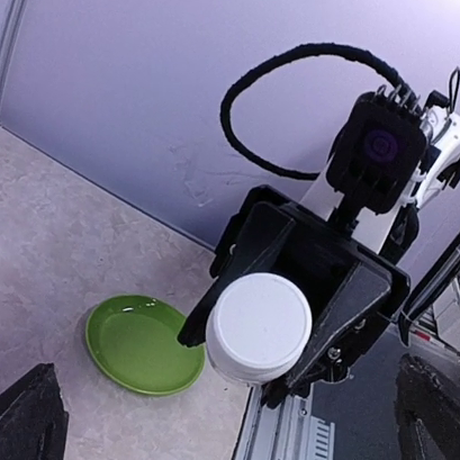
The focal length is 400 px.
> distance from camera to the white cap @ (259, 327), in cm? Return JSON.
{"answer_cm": 10.7}
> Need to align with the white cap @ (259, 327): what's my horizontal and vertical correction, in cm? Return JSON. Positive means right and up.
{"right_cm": 0.9, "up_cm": 0.6}
